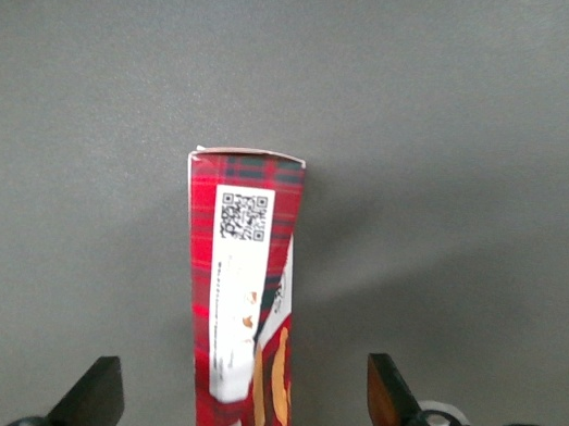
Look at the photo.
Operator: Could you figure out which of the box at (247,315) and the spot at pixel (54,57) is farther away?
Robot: The spot at pixel (54,57)
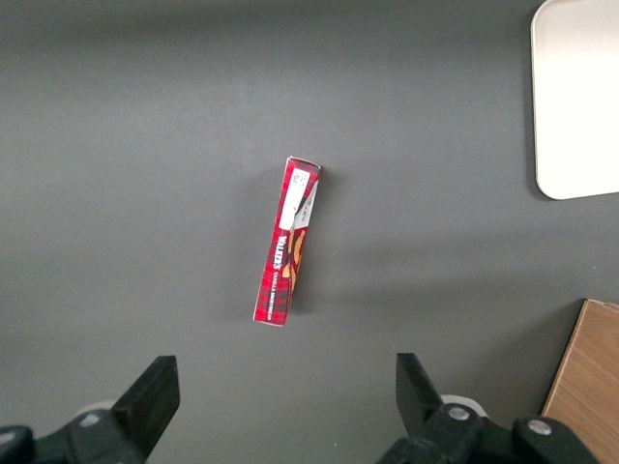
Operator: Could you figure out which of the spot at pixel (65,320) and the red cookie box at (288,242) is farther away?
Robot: The spot at pixel (65,320)
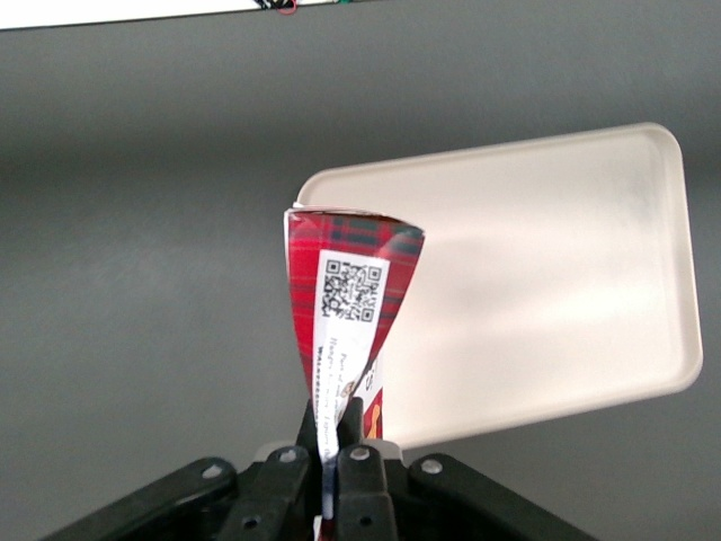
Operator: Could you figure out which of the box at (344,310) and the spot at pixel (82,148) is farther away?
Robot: The spot at pixel (82,148)
